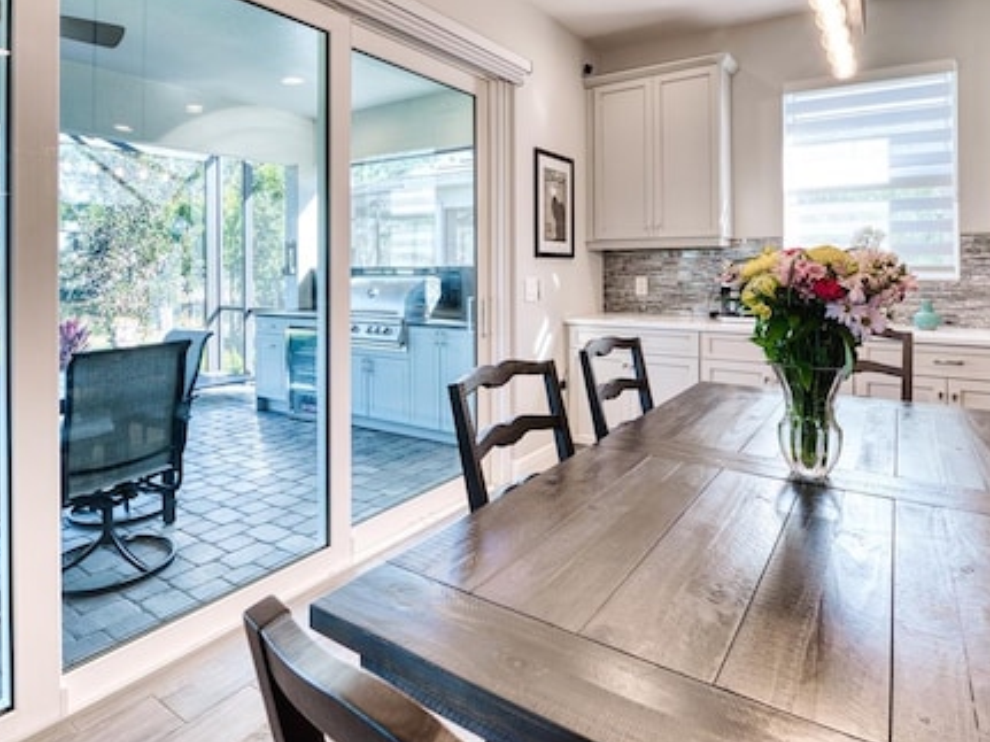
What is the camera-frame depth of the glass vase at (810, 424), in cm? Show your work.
Edges: (810, 368), (805, 481)
Physical size across the line of sight: about 26.1 cm
Size in the image = sqrt((810 - 805)^2 + (481 - 368)^2) = 113 px
Focal length: about 630 px
Depth = focal length * physical size / size in the image = 630 * 26.1 / 113 = 145.5 cm
